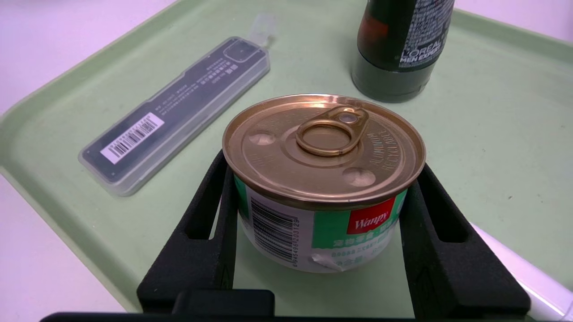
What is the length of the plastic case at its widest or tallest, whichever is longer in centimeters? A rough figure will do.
12 centimetres

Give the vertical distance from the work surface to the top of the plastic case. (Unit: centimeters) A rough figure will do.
2 centimetres

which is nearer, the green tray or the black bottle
the black bottle

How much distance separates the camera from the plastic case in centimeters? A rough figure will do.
15 centimetres

